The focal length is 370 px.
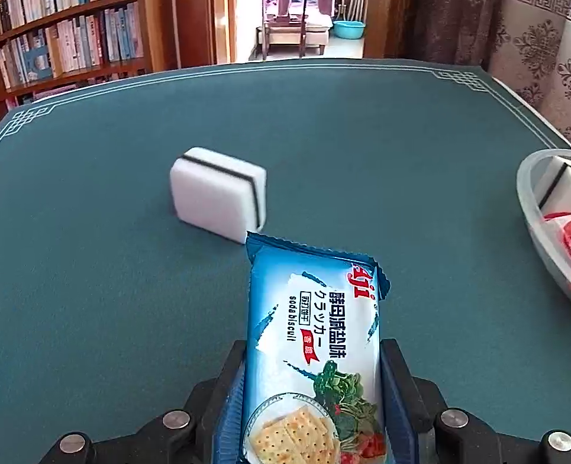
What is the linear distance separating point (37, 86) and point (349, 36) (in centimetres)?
322.9

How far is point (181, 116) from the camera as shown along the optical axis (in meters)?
0.367

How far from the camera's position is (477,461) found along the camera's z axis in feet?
0.182

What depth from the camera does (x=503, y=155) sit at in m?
0.320

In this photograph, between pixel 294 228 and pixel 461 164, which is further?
pixel 461 164

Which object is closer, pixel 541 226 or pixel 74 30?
pixel 541 226

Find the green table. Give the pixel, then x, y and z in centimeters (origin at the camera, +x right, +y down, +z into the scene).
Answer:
(92,265), at (-13.4, 2.1, 22.6)

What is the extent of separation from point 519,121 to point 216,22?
121.8 cm

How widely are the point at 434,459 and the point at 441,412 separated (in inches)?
0.53

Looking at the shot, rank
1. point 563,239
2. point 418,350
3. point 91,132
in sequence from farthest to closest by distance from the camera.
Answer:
1. point 91,132
2. point 563,239
3. point 418,350

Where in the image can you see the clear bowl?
(541, 247)

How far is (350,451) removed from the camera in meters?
0.090

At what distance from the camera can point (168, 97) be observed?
1.328 ft

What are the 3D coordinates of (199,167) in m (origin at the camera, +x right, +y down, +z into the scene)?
(-0.054, -0.040, 0.221)

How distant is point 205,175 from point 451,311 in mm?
168

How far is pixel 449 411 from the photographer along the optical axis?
7.4 cm

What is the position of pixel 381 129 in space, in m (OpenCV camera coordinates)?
(0.094, -0.102, 0.342)

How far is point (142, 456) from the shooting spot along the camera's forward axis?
62mm

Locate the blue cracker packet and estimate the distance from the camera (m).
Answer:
(313, 360), 0.105 m

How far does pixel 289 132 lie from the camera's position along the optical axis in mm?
336
